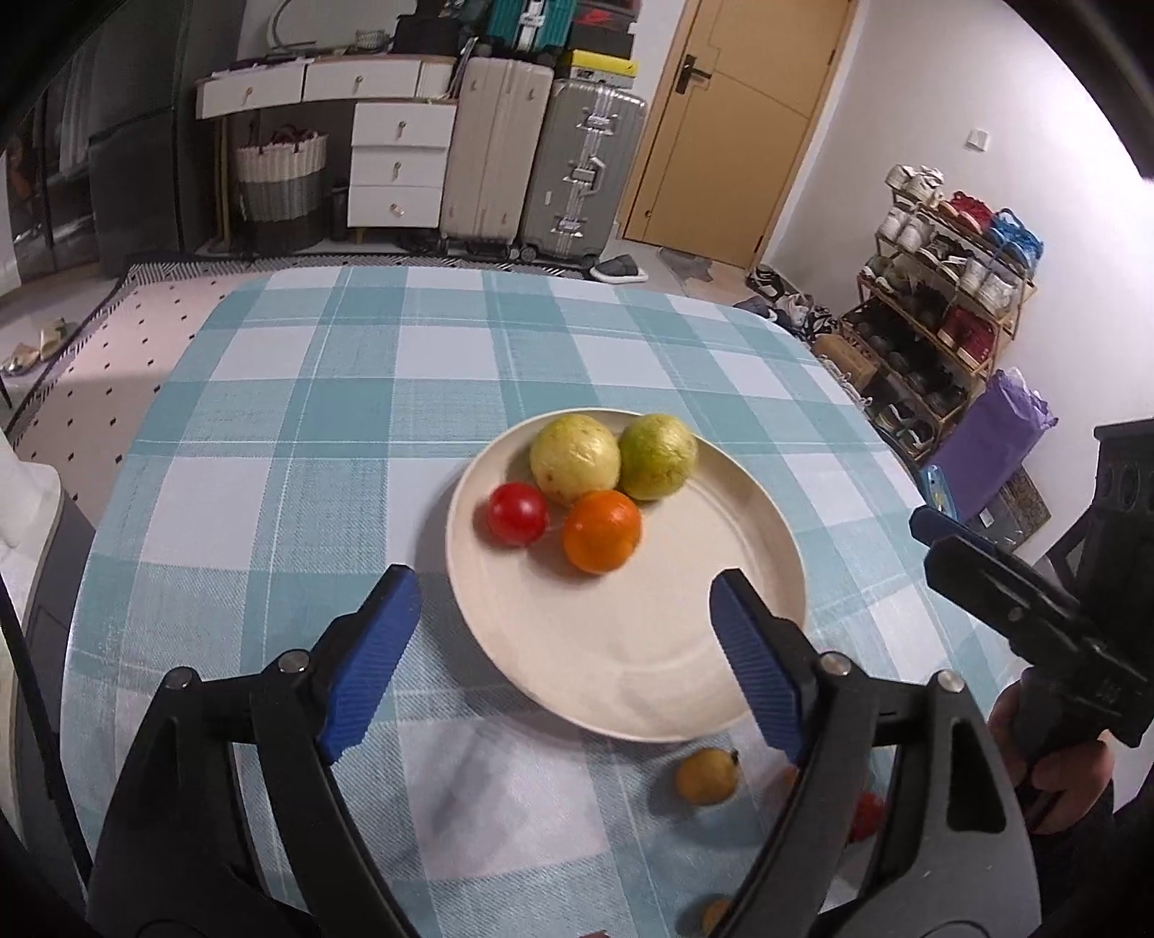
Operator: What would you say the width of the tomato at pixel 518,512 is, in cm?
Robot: It's about 3.1 centimeters across.
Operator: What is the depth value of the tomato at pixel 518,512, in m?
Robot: 0.216 meters or so.
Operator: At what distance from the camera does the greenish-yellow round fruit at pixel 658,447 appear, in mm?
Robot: It's about 245 millimeters away.
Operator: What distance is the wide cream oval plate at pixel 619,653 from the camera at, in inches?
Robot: The camera is 7.9 inches from the wide cream oval plate at pixel 619,653.
